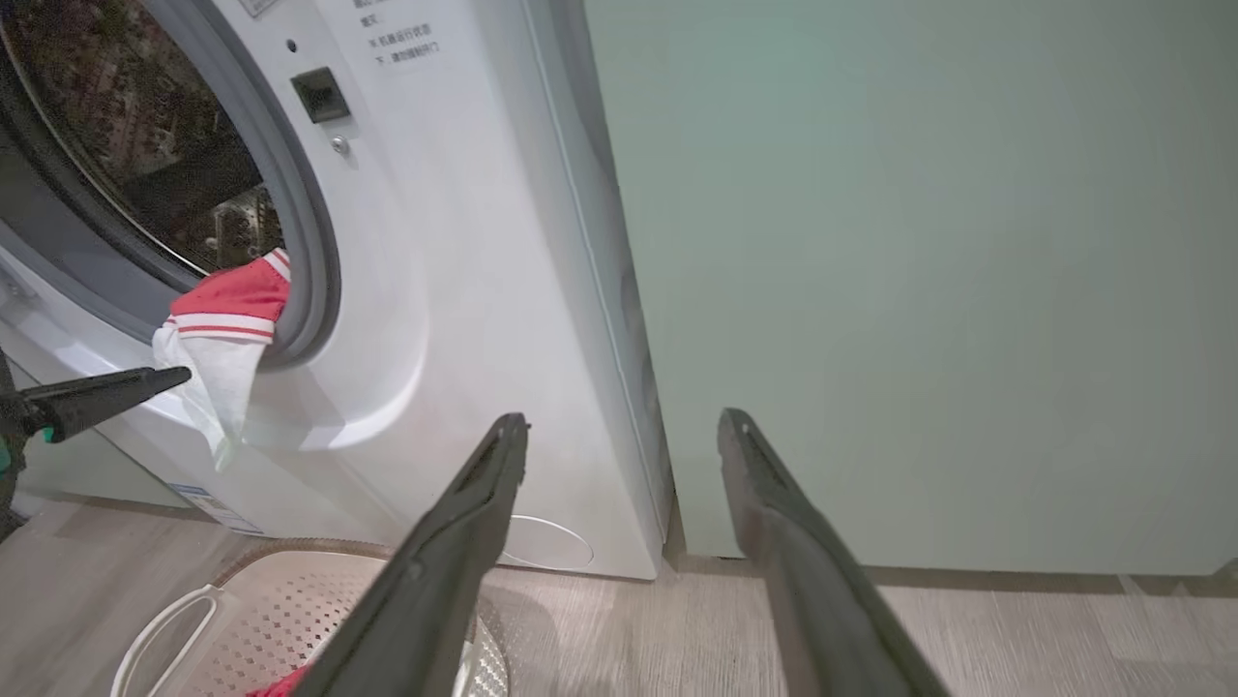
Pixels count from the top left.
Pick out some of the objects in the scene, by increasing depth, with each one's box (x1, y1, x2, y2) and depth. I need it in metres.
pale green cabinet: [586, 0, 1238, 573]; 0.208 m
white washing machine: [0, 0, 672, 578]; 0.219 m
red and white garment: [152, 249, 290, 470]; 0.335 m
red cloth: [167, 249, 290, 344]; 0.347 m
beige plastic laundry basket: [111, 540, 508, 697]; 0.471 m

